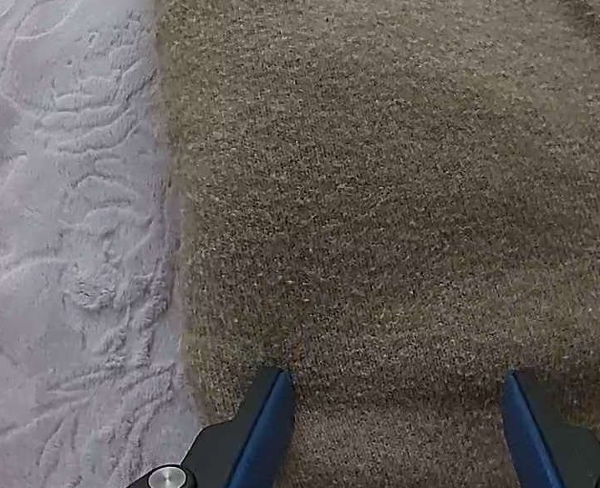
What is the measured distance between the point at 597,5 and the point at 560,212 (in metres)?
0.082

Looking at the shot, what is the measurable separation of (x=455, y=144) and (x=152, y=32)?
115 mm

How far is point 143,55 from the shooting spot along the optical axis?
0.550ft

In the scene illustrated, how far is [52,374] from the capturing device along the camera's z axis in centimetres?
14.7

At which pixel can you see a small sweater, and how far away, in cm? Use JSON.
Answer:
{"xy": [435, 214], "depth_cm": 13.1}

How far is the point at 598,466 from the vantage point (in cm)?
7.1

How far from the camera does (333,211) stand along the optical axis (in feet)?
0.427

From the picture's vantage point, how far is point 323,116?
0.442 ft

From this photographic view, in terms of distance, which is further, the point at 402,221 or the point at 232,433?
the point at 402,221

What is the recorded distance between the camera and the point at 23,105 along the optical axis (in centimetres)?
16.4

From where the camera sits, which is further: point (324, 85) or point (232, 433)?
point (324, 85)

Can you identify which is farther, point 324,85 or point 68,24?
point 68,24

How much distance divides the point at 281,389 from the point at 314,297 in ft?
0.085

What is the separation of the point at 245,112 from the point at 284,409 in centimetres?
7.8

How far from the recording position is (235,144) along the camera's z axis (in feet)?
0.447

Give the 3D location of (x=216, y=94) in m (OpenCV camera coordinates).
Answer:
(-0.025, -0.042, 0.142)

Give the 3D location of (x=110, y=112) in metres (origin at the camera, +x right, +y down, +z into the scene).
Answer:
(-0.066, -0.044, 0.164)

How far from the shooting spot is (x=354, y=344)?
12.5cm
